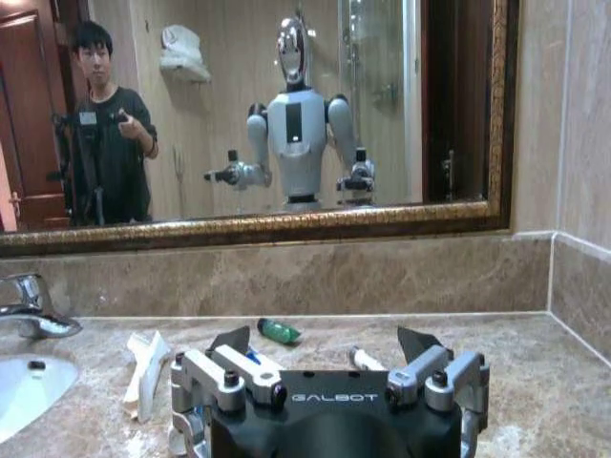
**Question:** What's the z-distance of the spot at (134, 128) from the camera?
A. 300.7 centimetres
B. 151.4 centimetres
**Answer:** B. 151.4 centimetres

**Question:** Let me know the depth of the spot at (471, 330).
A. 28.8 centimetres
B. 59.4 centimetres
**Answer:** B. 59.4 centimetres

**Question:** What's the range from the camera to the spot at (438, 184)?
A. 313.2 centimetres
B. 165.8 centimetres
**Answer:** B. 165.8 centimetres

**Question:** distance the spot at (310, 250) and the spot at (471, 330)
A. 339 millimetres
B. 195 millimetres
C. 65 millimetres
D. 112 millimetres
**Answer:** A. 339 millimetres

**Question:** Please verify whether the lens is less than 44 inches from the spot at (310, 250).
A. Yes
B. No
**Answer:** A. Yes

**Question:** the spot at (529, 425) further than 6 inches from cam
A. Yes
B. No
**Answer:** A. Yes

